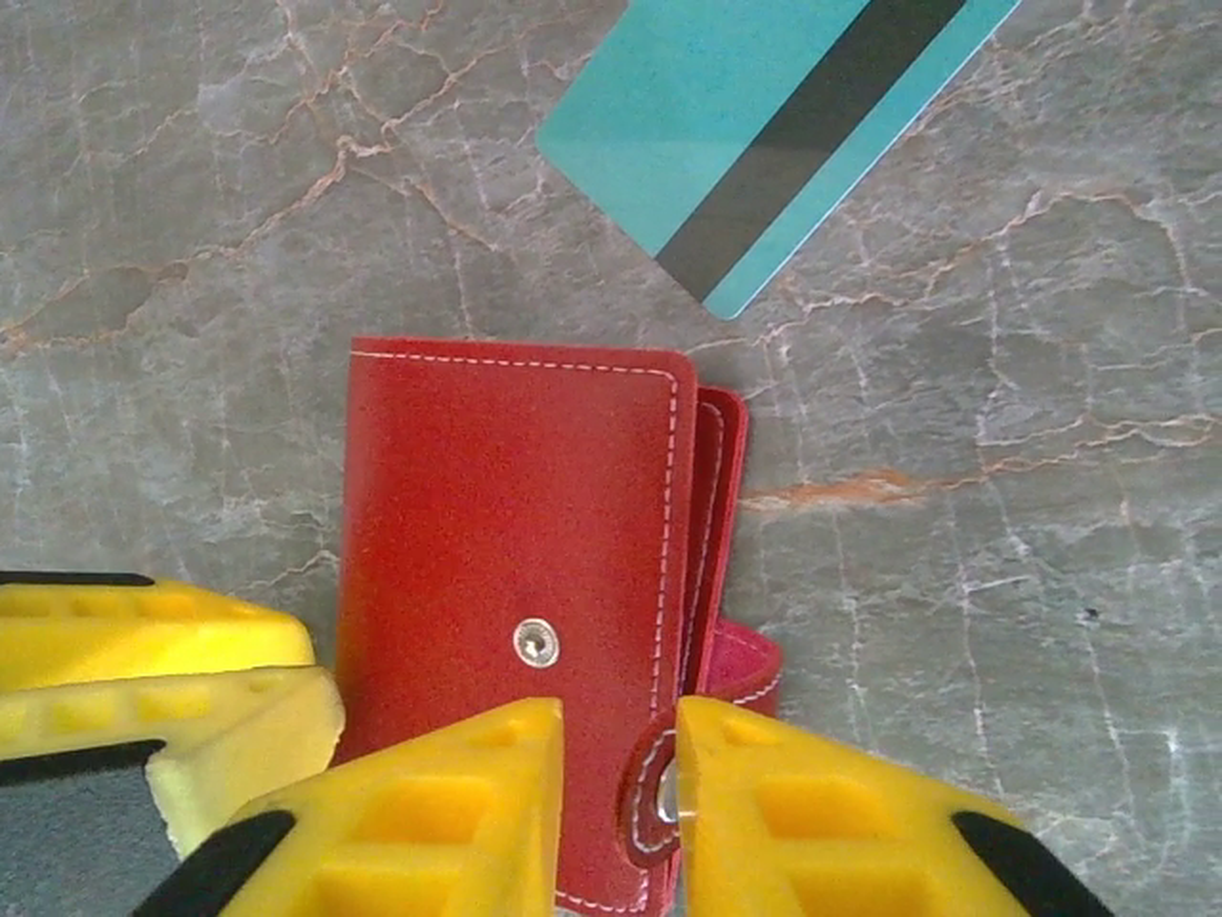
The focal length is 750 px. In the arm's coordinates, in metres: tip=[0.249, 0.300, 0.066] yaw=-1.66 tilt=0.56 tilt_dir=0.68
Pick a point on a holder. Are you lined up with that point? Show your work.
Holder: pixel (508, 516)
Spot straight below the gripper: (712, 642)
Offset right in the picture ≈ -0.034 m
Offset up in the picture ≈ 0.022 m
Picture right, in the arm's axes = (cos(yaw), sin(yaw)) = (cos(-1.66), sin(-1.66)) = (-0.089, -0.996)
Picture up, in the arm's axes = (-sin(yaw), cos(yaw)) = (0.996, -0.089)
Move = offset right · picture right + offset up · picture up = -0.034 · (-0.089, -0.996) + 0.022 · (0.996, -0.089) = (0.025, 0.032) m
New position = tip + move = (0.249, 0.300) + (0.025, 0.032) = (0.274, 0.332) m
Distance to move = √(0.025² + 0.032²) = 0.041 m
Lined up (within 0.02 m)? 0.041 ≥ 0.02, so no
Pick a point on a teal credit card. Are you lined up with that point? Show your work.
Teal credit card: pixel (764, 125)
Spot straight below the gripper: (712, 642)
Offset right in the picture ≈ 0.007 m
Offset up in the picture ≈ 0.090 m
Picture right, in the arm's axes = (cos(yaw), sin(yaw)) = (cos(-1.66), sin(-1.66)) = (-0.089, -0.996)
Picture up, in the arm's axes = (-sin(yaw), cos(yaw)) = (0.996, -0.089)
Move = offset right · picture right + offset up · picture up = 0.007 · (-0.089, -0.996) + 0.090 · (0.996, -0.089) = (0.089, -0.015) m
New position = tip + move = (0.249, 0.300) + (0.089, -0.015) = (0.338, 0.285) m
Distance to move = √(0.089² + (-0.015)²) = 0.090 m
Lined up (within 0.02 m)? 0.090 ≥ 0.02, so no
